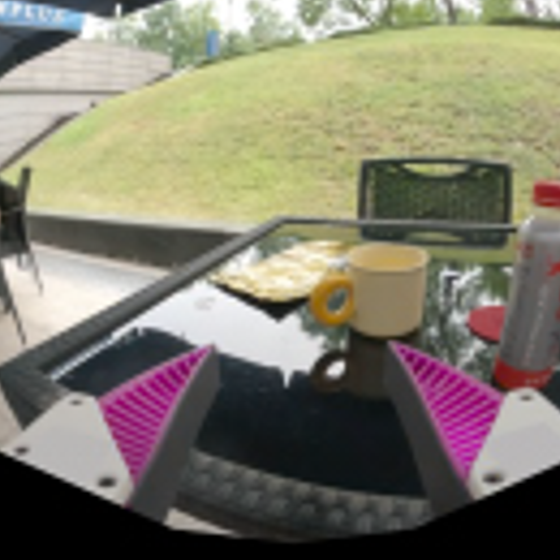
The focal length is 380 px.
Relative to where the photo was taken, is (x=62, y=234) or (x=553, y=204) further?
(x=62, y=234)

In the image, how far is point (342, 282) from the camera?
0.384 meters

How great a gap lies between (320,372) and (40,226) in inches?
168.87

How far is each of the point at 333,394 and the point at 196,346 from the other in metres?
0.162

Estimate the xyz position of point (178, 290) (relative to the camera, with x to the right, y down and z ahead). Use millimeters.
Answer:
(-151, 20, 554)

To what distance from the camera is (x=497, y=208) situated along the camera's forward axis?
37.90 inches

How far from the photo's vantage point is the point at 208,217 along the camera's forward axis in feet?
11.336

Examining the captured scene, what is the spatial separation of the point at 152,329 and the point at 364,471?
30.2 cm

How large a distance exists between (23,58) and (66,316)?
251.1cm

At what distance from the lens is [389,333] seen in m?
0.394

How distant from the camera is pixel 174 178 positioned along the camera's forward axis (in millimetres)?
3898

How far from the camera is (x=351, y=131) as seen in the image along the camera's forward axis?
349.3 cm

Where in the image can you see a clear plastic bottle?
[544, 295]

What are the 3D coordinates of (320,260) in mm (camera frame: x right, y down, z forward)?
(69, -32, 641)

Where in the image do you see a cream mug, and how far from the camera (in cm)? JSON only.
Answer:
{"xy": [381, 286], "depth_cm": 37.2}

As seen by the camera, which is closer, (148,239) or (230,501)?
(230,501)

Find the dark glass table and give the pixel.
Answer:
(114, 338)

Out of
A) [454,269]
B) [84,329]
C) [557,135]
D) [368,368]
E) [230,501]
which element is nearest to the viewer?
[230,501]

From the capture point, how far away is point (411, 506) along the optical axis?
7.39 inches

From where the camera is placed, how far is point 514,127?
283.8 cm
